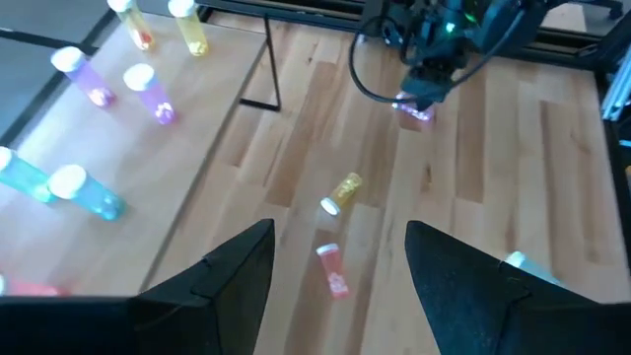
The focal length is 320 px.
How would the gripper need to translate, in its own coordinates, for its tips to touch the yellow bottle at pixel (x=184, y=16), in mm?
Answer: left 154 millimeters / up 105 millimeters / forward 282 millimeters
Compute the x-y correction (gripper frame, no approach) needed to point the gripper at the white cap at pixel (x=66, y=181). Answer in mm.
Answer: left 204 millimeters / down 29 millimeters
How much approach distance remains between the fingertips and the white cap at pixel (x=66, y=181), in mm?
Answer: roughly 131 millimeters
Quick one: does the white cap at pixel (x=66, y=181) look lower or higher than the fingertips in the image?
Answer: higher
